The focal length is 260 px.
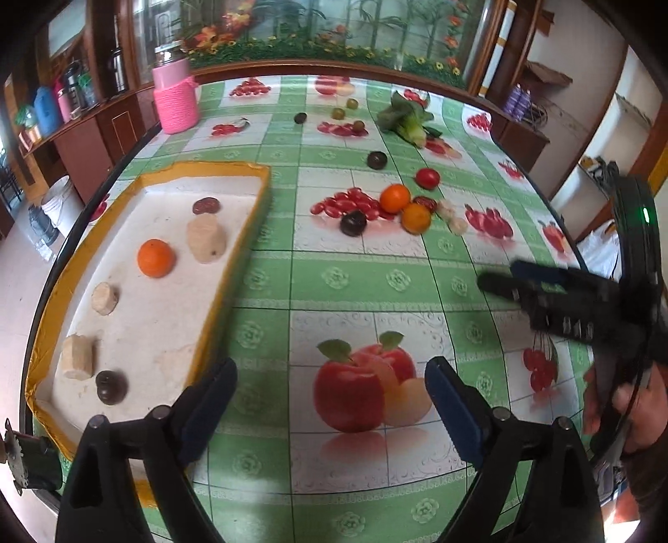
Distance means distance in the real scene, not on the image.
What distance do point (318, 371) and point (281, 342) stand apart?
35 mm

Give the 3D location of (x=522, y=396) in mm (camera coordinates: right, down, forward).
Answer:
(184, 104, 178)

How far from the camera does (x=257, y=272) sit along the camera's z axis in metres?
0.216

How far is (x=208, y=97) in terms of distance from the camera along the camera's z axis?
1.392 feet

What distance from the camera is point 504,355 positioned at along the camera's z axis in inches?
7.76

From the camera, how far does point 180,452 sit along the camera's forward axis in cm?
5.4

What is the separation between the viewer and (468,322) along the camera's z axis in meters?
0.213

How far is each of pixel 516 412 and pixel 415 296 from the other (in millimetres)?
152

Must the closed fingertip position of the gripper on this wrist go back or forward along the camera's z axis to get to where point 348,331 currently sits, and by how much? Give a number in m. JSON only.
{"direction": "forward", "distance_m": 0.066}

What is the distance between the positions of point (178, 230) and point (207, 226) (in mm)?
62

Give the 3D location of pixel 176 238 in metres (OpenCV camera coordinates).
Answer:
(-0.156, -0.050, 0.225)

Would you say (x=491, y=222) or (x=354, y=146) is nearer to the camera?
(x=491, y=222)

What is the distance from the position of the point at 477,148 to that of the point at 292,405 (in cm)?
59.8

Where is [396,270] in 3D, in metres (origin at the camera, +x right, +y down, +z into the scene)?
(0.062, -0.016, 0.234)

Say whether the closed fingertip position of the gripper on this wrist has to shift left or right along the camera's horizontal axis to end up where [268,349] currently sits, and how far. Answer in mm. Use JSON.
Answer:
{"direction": "left", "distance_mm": 45}

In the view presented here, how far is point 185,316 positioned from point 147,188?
0.201 m

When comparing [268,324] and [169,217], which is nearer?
[268,324]

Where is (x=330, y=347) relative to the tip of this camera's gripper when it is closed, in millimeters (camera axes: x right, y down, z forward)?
(0, 10, 57)

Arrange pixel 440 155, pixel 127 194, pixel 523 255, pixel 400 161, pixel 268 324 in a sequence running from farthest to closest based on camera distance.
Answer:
1. pixel 440 155
2. pixel 400 161
3. pixel 523 255
4. pixel 127 194
5. pixel 268 324

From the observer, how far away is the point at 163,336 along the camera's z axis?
17.4 cm

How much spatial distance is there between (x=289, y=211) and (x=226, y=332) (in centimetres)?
14.0

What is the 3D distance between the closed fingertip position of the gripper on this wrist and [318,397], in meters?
0.057

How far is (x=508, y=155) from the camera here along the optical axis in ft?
1.505

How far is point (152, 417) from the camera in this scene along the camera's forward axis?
60 mm

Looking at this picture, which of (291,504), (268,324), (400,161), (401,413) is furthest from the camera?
(400,161)

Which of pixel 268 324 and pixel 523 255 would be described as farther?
pixel 523 255

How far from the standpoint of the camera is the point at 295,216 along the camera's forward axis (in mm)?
254
